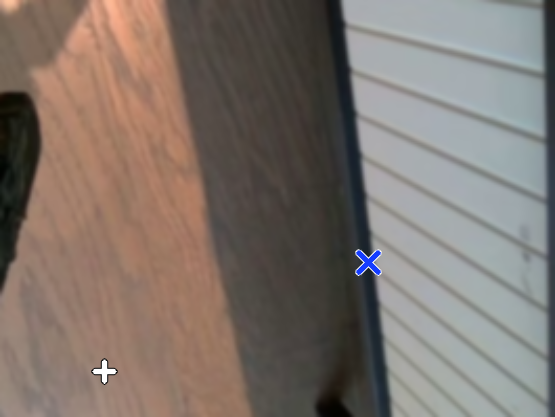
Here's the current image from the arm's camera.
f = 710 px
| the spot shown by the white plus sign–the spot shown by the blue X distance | 19 cm |
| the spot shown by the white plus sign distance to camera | 45 cm |
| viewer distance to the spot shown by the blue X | 38 cm |
